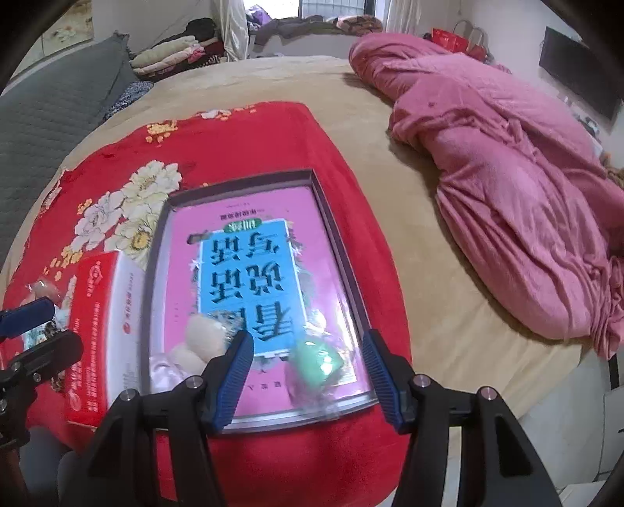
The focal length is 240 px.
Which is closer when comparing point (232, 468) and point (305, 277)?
point (232, 468)

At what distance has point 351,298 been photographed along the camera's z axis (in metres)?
0.244

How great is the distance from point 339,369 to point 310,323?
6.9 cm

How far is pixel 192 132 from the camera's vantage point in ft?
1.487

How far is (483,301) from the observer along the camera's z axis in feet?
0.857

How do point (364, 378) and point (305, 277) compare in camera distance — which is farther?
point (305, 277)

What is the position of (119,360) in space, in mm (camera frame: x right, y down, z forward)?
(-171, 79, 154)

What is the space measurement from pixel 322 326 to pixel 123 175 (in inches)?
21.38

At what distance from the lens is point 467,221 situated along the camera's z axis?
0.886ft

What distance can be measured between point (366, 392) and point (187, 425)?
18.6 cm

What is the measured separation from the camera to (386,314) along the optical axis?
0.780 feet

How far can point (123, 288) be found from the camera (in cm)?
18.8

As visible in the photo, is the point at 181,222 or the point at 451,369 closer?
the point at 451,369

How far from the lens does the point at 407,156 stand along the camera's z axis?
42.8 centimetres

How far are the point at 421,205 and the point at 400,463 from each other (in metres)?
0.359

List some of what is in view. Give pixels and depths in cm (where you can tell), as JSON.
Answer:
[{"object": "red flowered blanket", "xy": [249, 132], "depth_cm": 44.2}, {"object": "lilac dress", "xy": [166, 374], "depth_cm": 17.5}, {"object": "crumpled pink quilt", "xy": [514, 172]}, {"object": "shallow grey tray", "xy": [343, 258], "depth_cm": 25.4}]

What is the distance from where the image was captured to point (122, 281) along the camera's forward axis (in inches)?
7.43

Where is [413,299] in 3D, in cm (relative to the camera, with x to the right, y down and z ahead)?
(12.3, 3.1, 26.3)
